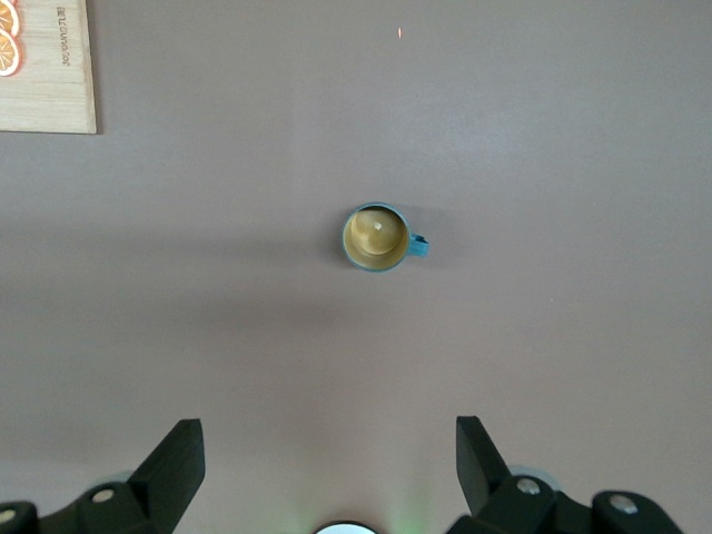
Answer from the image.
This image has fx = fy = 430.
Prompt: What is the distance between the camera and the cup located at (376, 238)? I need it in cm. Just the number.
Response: 60.5

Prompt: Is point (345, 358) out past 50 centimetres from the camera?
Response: yes

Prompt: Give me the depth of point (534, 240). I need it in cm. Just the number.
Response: 59.3

